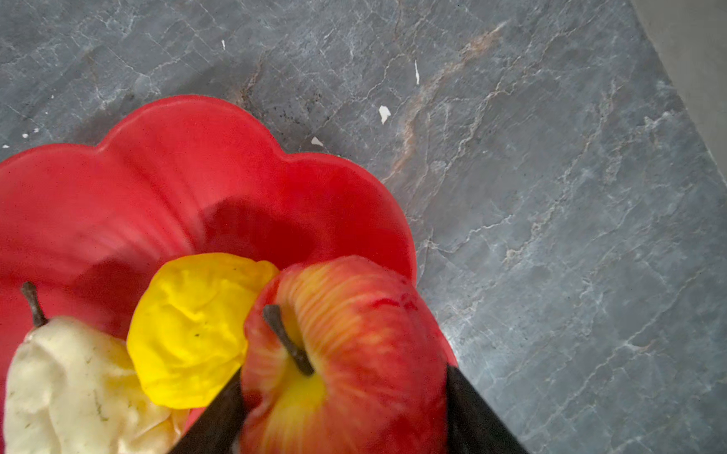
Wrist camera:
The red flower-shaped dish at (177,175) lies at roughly 14 cm from the camera.
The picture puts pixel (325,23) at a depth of 18 cm.
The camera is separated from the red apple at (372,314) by 7 cm.
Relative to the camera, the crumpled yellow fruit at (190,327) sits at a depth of 12 cm.
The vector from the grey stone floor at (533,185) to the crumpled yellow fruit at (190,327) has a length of 21 cm.
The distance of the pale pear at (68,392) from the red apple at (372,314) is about 14 cm.
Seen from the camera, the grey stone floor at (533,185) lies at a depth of 19 cm.
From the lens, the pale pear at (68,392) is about 11 cm away.
